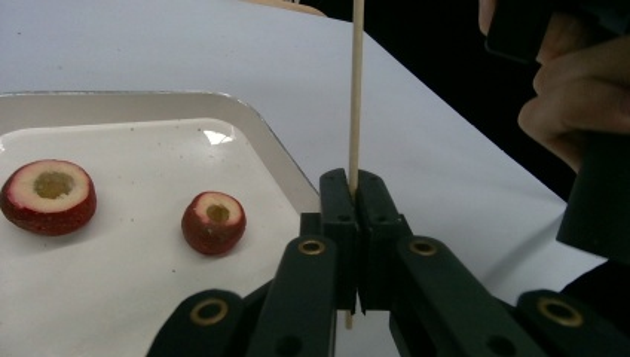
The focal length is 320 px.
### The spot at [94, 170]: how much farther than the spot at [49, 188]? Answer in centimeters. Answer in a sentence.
The depth gap between the spot at [49, 188] and the farther spot at [94, 170] is 3.3 cm.

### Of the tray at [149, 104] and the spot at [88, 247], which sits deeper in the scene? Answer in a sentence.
Between the tray at [149, 104] and the spot at [88, 247], the object deeper in the scene is the tray at [149, 104].

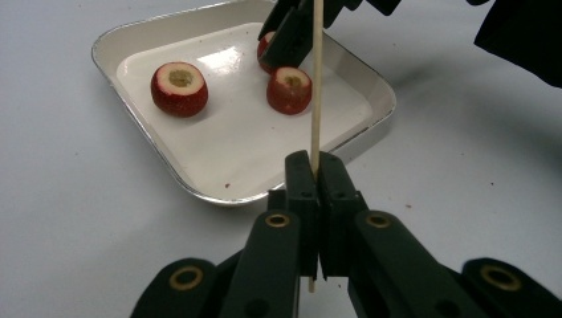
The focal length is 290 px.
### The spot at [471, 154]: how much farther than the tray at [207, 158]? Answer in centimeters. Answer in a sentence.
The depth gap between the tray at [207, 158] and the farther spot at [471, 154] is 4.0 cm.

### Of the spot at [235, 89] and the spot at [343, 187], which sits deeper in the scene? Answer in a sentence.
Between the spot at [235, 89] and the spot at [343, 187], the object deeper in the scene is the spot at [235, 89].

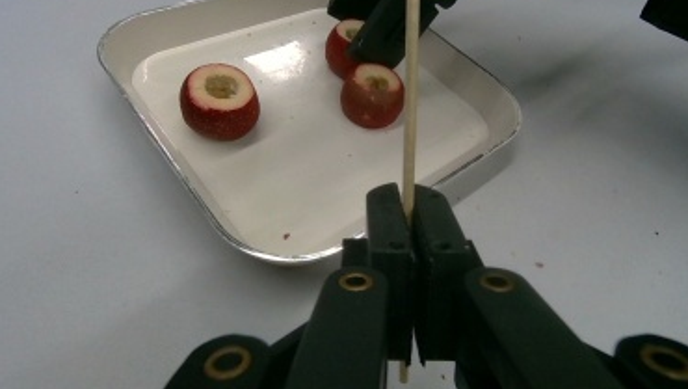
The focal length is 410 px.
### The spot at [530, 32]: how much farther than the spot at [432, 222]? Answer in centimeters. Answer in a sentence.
The depth gap between the spot at [432, 222] and the farther spot at [530, 32] is 18.5 cm.

